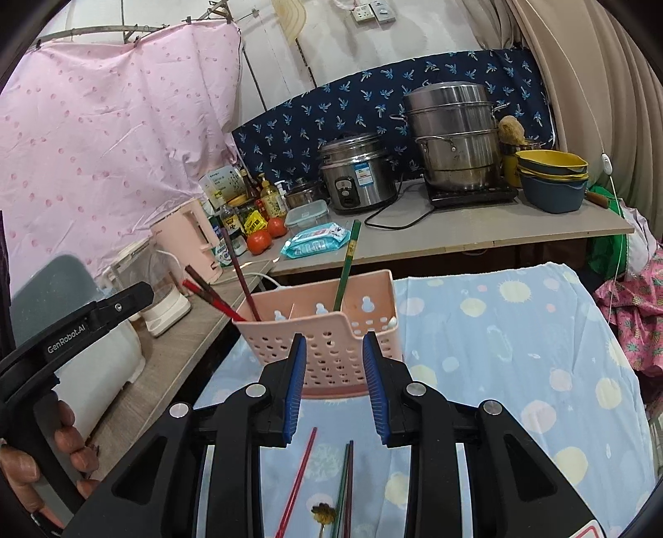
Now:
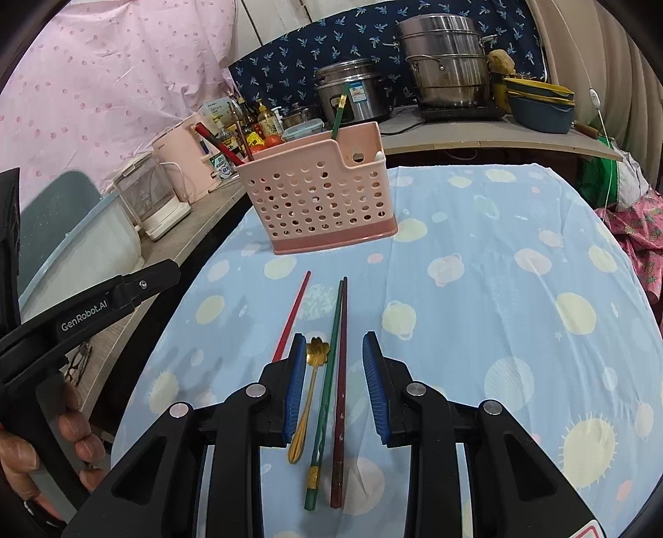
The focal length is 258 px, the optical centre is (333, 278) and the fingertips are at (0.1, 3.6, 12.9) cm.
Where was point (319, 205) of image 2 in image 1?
[325, 367]
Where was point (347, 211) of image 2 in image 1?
[354, 372]
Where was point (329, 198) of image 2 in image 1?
[335, 363]
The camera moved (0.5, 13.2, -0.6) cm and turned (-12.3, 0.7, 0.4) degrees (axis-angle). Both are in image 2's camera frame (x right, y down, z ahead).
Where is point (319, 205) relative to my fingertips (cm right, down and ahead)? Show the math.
Same point in image 1: (325, 367)
Lens distortion: small
With the camera's turn undone = (325, 367) rotated by (12.3, -0.7, -0.4) degrees = (323, 309)
Parallax in y = 309 − 205 = 104 px
Pixels from centre = 309 − 278 = 31 px
Depth = (focal length × move down − pixels from centre × move ahead) / parallax = (258 × 13.2 − 31 × (-0.6)) / 104 = (3405.6 − (-18.6)) / 104 = 3424.2 / 104 = 32.9 cm
Right of the camera ≈ -1.8 cm
Down from the camera ≈ -9.5 cm
Offset = (right, down, depth) − fingertips = (-1.8, -9.5, 32.9) − (0.1, 3.6, 12.9) = (-1.9, -13.1, 20.0) cm
Would the fingertips close on that exact spot? no
